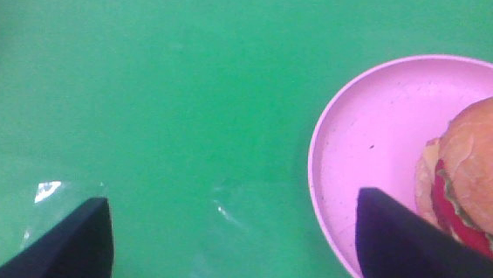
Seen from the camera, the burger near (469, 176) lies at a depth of 26cm.
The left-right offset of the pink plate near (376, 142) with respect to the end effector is 13cm to the right.
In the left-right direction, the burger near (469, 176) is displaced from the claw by 15cm to the right.
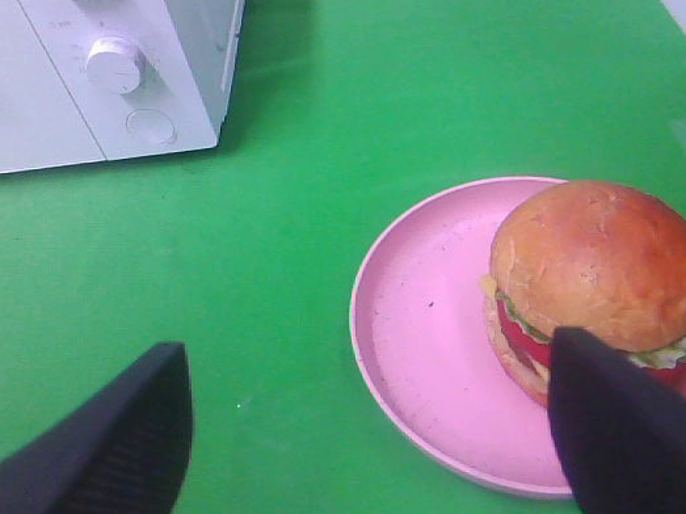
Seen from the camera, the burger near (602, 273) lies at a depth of 30cm.
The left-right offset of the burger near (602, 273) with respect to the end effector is 12cm to the right.
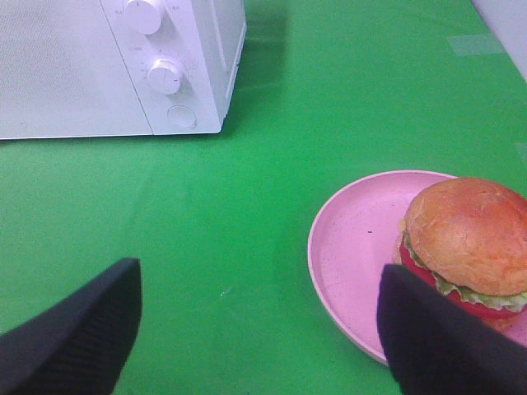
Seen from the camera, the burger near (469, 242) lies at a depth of 29cm.
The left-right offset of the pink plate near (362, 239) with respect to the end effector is 10cm to the right.
